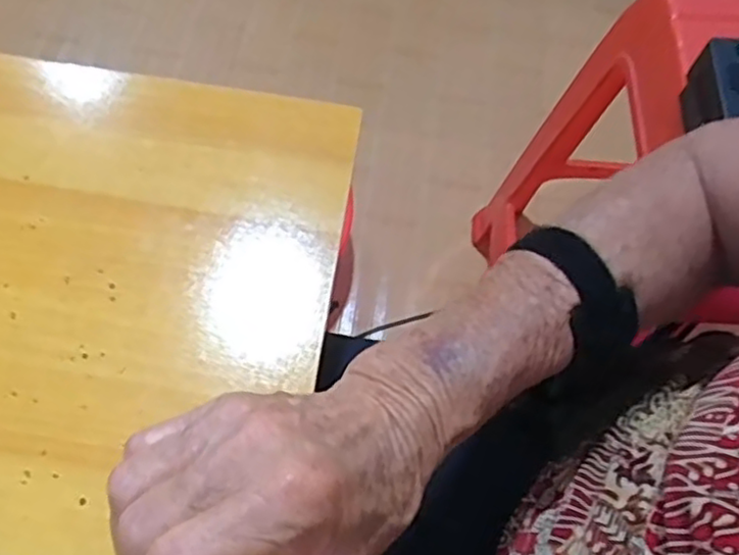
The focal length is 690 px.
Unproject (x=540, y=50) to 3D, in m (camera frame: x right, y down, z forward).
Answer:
(0.291, -0.390, 1.224)

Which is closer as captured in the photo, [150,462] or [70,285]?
[150,462]

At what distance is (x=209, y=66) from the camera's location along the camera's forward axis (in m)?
1.102

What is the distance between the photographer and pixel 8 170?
1.324 feet

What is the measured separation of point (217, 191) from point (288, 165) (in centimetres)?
4.6

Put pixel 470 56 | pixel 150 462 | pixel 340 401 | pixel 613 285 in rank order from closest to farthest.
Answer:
pixel 150 462
pixel 340 401
pixel 613 285
pixel 470 56

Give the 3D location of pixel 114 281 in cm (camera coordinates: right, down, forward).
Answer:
(-14.2, 0.2, 37.9)

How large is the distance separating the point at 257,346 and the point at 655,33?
0.425 meters

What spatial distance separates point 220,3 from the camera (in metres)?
1.169

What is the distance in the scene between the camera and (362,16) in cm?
118.3

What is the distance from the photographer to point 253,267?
0.393 metres

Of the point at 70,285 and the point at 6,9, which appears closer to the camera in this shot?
the point at 70,285

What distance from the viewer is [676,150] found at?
1.157 ft

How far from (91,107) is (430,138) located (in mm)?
717

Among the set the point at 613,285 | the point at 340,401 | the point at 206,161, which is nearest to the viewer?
the point at 340,401

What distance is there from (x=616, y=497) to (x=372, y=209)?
701 mm

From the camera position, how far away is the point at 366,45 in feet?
3.768

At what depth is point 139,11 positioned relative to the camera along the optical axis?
3.797ft

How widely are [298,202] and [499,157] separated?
70.1 centimetres

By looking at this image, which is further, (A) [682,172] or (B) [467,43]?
(B) [467,43]

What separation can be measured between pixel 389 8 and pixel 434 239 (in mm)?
459

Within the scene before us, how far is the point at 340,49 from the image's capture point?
3.737ft

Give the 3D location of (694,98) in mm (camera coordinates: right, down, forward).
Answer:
(222, -123, 495)
